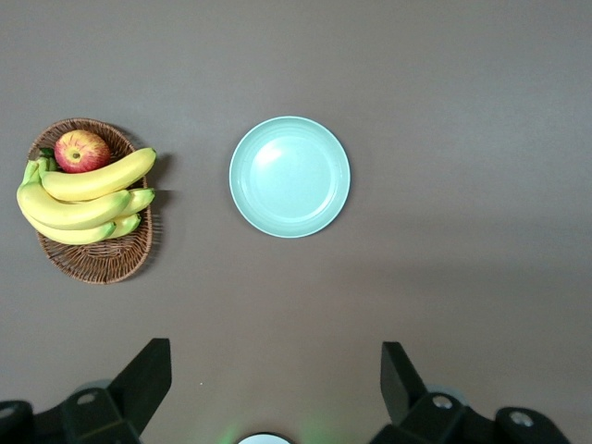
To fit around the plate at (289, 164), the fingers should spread 19.8 cm.
